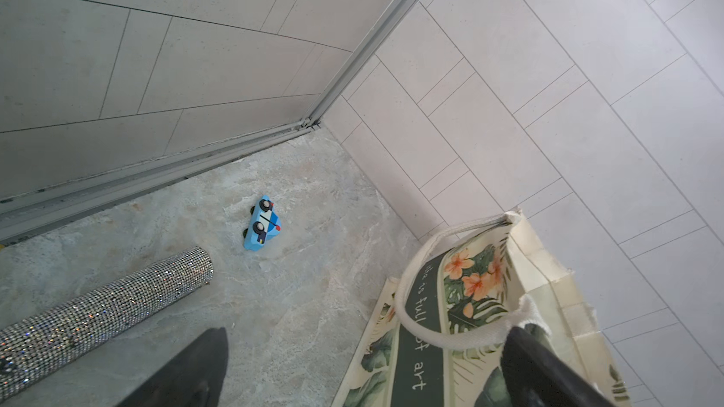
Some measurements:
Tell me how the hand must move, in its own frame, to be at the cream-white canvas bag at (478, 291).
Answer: 11.6 centimeters to the right, then 14.8 centimeters down, then 15.1 centimeters forward
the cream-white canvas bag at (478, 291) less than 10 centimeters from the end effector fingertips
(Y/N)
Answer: N
